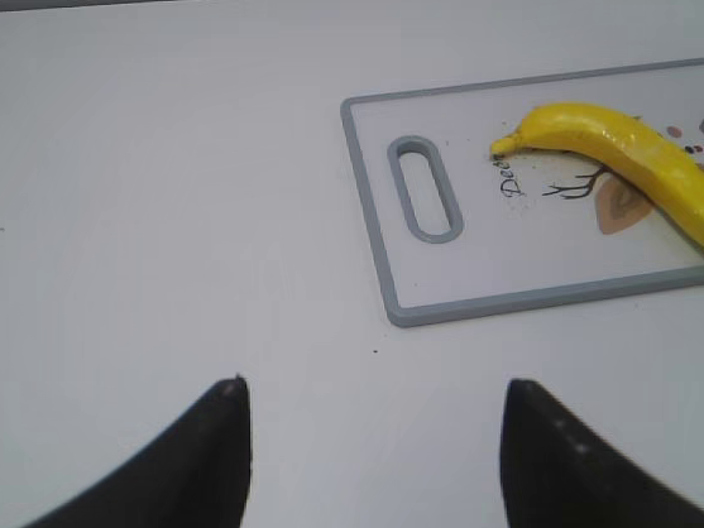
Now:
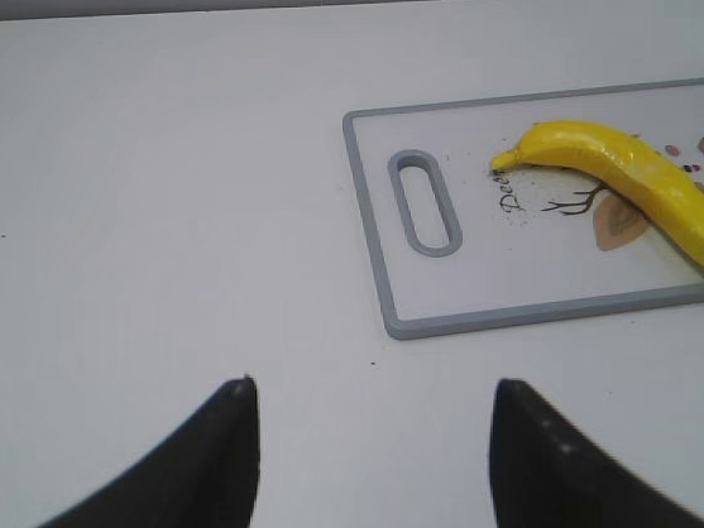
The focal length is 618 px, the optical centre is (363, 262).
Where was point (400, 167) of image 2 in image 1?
[399, 153]
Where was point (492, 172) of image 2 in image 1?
[492, 157]
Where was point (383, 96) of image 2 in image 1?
[381, 82]
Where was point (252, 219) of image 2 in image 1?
[251, 208]
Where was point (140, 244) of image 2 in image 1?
[140, 236]
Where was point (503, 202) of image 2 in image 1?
[504, 187]
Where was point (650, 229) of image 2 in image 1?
[652, 211]
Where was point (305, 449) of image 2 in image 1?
[309, 438]
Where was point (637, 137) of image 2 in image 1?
[638, 118]
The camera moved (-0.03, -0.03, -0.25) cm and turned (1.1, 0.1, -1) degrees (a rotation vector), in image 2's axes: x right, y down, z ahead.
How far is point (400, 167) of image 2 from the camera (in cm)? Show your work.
In image 1: (399, 153)
Lens distortion: small
Without the rotation = (399, 153) rotated by (-1.1, -0.1, 1) degrees = (400, 166)
Disparity in y = 166 - 167 = -1 px, too small to triangulate
Estimated depth ~ 49.3 cm
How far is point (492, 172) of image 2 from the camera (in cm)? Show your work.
In image 1: (492, 157)
Lens distortion: small
Without the rotation = (492, 157) rotated by (-1.1, -0.1, 1) degrees = (492, 171)
Disparity in y = 171 - 172 = -1 px, too small to triangulate
Estimated depth ~ 48.5 cm
